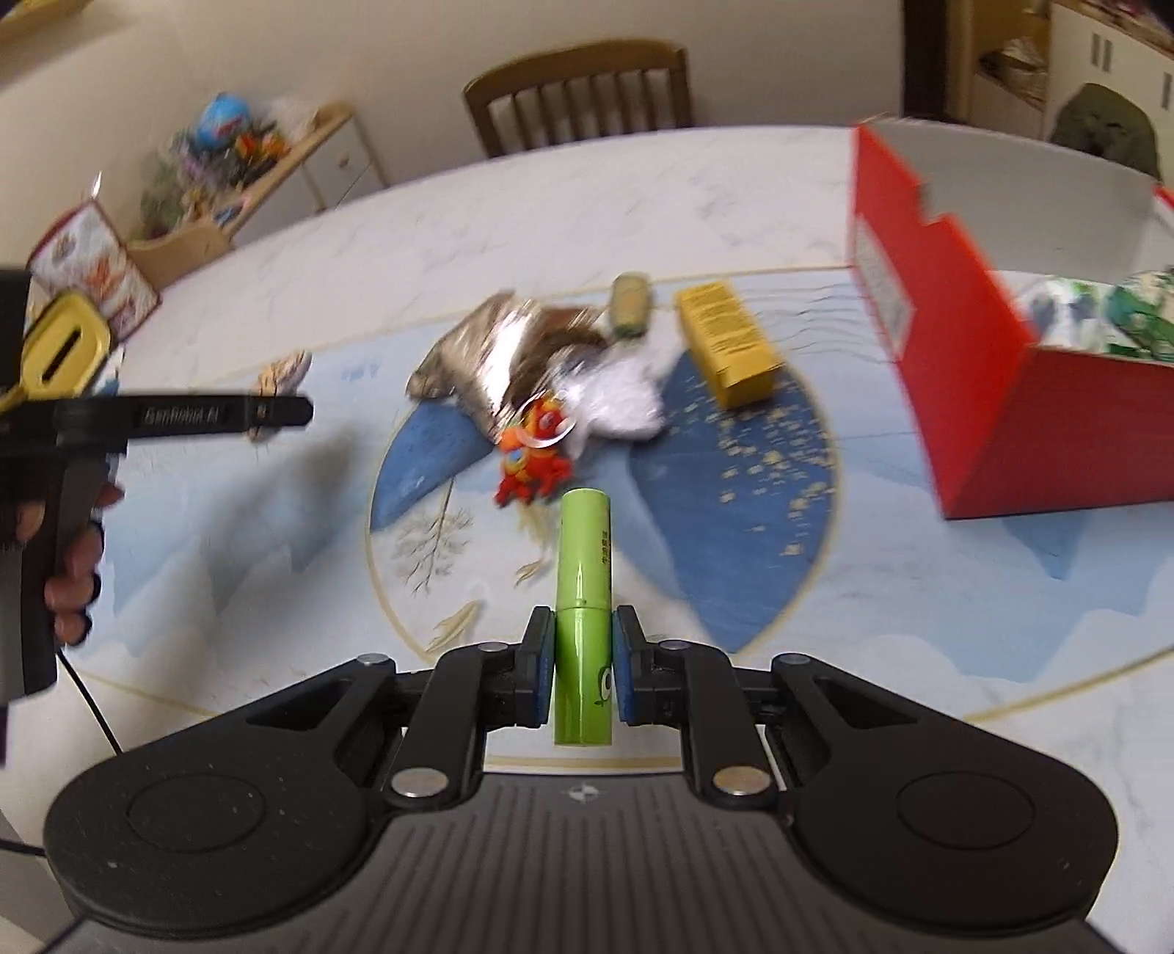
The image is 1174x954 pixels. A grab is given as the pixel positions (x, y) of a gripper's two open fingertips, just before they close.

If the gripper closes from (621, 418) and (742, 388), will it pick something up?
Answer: No

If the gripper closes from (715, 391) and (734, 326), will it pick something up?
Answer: No

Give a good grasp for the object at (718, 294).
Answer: [[678, 392], [792, 365]]

